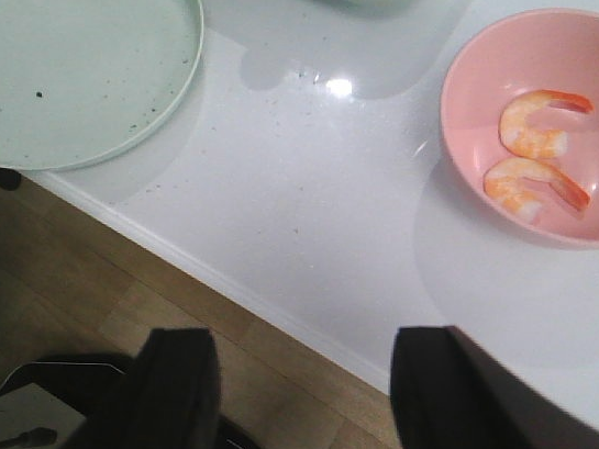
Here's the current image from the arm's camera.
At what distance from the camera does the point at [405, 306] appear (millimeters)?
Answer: 301 mm
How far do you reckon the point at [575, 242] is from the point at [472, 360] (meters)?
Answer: 0.183 m
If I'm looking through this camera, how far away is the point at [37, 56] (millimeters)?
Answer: 352 mm
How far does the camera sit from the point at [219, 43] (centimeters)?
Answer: 35.9 cm
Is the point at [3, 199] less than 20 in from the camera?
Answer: No
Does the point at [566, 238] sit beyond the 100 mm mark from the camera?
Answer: Yes
